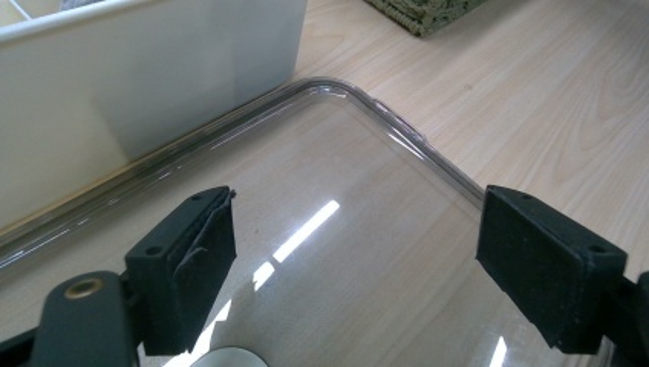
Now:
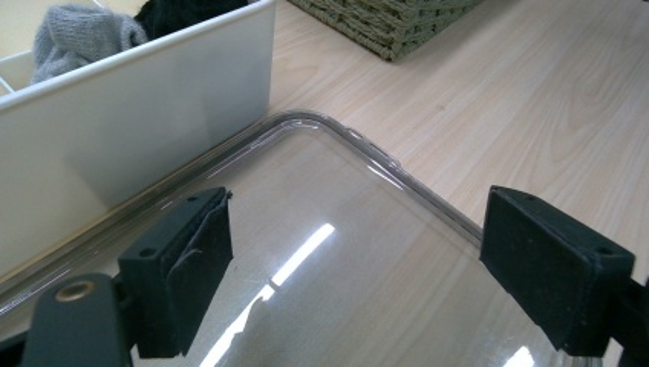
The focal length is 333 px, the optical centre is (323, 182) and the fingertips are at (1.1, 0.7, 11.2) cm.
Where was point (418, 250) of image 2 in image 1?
[442, 226]
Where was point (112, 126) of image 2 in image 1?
[138, 70]
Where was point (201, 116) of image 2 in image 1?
[229, 72]
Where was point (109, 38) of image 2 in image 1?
out of view
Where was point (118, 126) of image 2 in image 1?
[145, 71]
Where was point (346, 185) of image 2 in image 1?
[370, 157]
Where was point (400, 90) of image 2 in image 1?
[428, 66]
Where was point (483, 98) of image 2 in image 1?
[511, 81]
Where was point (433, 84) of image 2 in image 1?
[462, 63]
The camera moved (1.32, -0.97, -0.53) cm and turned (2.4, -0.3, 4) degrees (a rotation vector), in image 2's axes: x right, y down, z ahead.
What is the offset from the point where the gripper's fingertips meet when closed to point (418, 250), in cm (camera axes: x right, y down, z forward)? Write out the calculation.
Match in image 1: (442, 226)
Lens distortion: small
With the camera's turn undone = (442, 226) rotated by (-2.4, 0.3, -4) degrees = (448, 232)
Disparity in x = 448 - 418 = 30 px
Pixels from centre = 448 - 323 = 125 px
Depth = (focal length × move right - pixels from centre × move ahead) / disparity = (333 × 1.32 - 125 × (-0.53)) / 30 = (439.56 - (-66.25)) / 30 = 505.81 / 30 = 16.9 cm
Right of the camera = (x - centre x) × depth / focal length = (418 - 323) × 16.9 / 333 = 4.8 cm
Down from the camera = (y - centre y) × depth / focal length = (250 - 182) × 16.9 / 333 = 3.5 cm
From the fingertips = (right, down, depth) - fingertips = (4.8, 3.5, 16.9) - (1.1, 0.7, 11.2) = (3.7, 2.8, 5.7) cm
Would closing now pinch that exact spot? no
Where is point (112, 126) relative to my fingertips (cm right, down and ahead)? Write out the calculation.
Match in image 1: (138, 70)
Lens distortion: small
With the camera's turn undone = (138, 70) rotated by (-2.4, 0.3, -4) degrees = (136, 98)
Disparity in y = 98 - 126 = -28 px
Pixels from centre = 98 - 182 = -84 px
Depth = (focal length × move down - pixels from centre × move ahead) / disparity = (333 × (-0.97) - (-84) × (-0.53)) / (-28) = (-323.01 - 44.52) / (-28) = -367.53 / (-28) = 13.1 cm
Right of the camera = (x - centre x) × depth / focal length = (112 - 323) × 13.1 / 333 = -8.3 cm
Down from the camera = (y - centre y) × depth / focal length = (126 - 182) × 13.1 / 333 = -2.2 cm
From the fingertips = (right, down, depth) - fingertips = (-8.3, -2.2, 13.1) - (1.1, 0.7, 11.2) = (-9.4, -2.9, 1.9) cm
Would closing now pinch that exact spot? no
